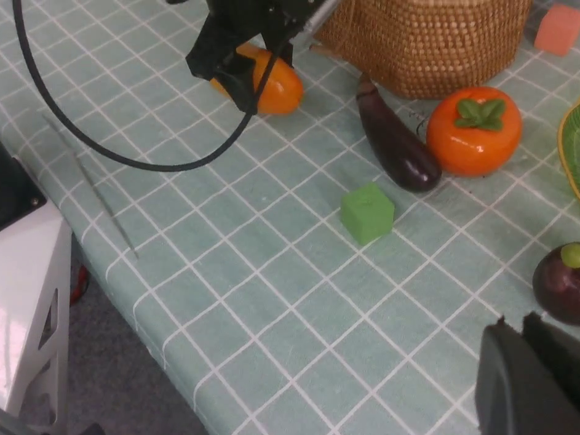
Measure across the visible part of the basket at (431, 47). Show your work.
Actual size ≈ 20.5 cm
Opposite edges: (328, 49), (517, 49)
Size in the image = 517 - 328 = 189 px
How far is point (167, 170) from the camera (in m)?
0.563
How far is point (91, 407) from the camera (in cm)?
124.9
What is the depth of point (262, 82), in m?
0.507
